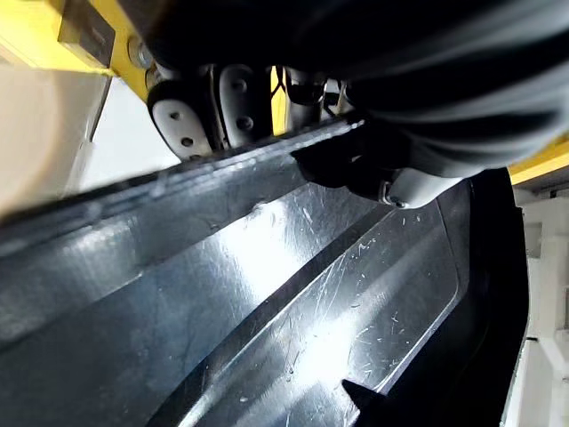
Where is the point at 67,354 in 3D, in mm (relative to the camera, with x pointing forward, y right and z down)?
(68, -57, 34)

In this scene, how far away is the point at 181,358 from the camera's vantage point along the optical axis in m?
0.127

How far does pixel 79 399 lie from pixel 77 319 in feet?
0.141

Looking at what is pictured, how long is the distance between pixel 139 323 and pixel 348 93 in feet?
0.495

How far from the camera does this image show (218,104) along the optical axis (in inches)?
2.99

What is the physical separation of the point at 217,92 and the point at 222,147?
16 millimetres

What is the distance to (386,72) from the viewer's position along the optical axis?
2.76 inches

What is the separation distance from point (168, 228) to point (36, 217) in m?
0.069

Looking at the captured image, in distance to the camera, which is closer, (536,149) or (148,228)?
(536,149)

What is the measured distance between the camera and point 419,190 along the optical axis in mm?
106

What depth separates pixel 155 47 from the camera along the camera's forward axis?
6.6 centimetres

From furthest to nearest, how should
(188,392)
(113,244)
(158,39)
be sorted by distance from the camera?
(188,392) > (113,244) > (158,39)

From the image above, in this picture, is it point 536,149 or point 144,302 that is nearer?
point 536,149

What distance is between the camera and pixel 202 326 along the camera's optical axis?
5.42 inches

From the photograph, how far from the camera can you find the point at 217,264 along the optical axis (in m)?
0.148

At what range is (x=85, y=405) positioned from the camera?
0.251ft

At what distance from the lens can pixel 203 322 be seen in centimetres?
13.8

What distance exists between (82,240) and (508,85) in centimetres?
10.6

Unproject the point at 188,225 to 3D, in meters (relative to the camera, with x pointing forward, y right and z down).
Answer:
(0.118, -0.045, 0.002)

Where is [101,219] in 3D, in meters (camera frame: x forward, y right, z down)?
(0.048, -0.034, 0.000)

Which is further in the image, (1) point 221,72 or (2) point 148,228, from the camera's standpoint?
(2) point 148,228

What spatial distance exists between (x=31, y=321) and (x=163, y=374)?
49 mm

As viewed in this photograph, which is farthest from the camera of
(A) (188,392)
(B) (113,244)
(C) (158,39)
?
(A) (188,392)
